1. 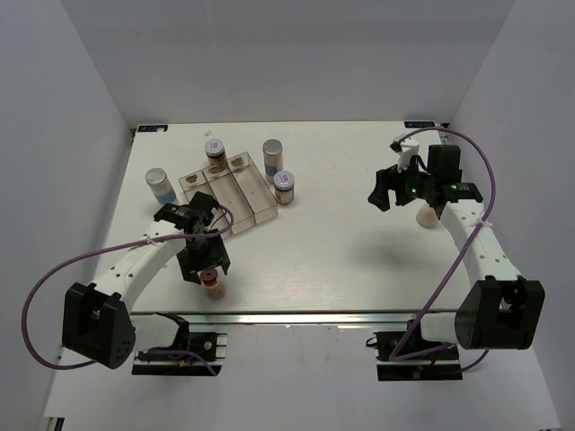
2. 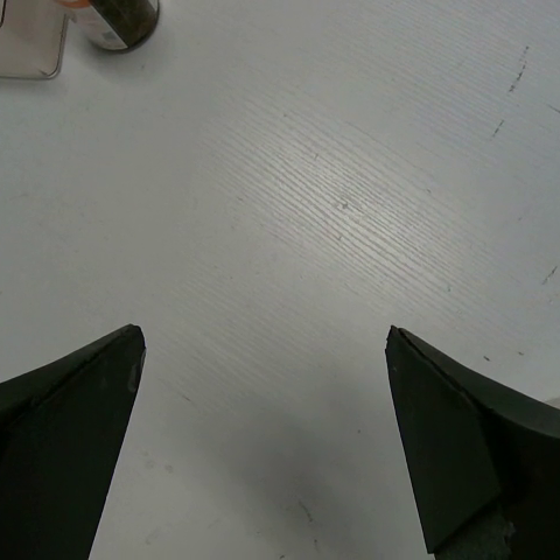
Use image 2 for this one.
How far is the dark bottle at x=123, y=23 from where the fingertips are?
11.1 inches, roughly.
